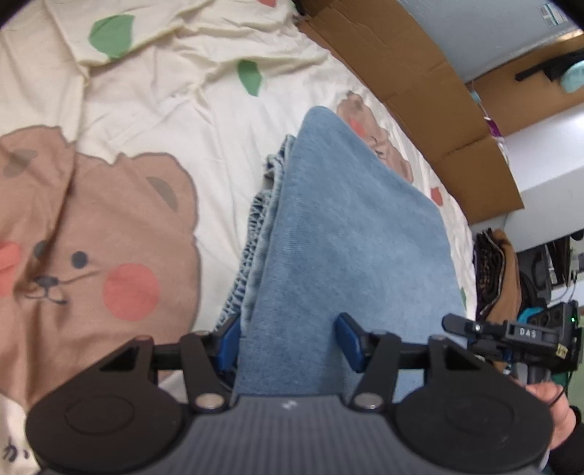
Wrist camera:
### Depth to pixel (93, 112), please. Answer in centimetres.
14.8 cm.

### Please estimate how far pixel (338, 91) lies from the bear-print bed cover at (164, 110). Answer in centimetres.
31.1 cm.

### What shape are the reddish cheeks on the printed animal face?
Round, like circles

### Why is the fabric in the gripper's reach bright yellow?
It isn't yellow; the fabric by the gripper is blue-grey.

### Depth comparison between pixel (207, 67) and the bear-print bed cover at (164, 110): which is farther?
Pixel (207, 67).

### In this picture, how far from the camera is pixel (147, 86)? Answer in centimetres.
18.3 cm.

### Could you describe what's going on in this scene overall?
A black gripper is close to a piece of blue-grey fabric lying on a white cover printed with brown animal faces with pink-red cheeks. Brown cardboard-like material sits at the top right, and another black device is visible at the right edge.

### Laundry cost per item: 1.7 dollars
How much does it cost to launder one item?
1.7 dollars

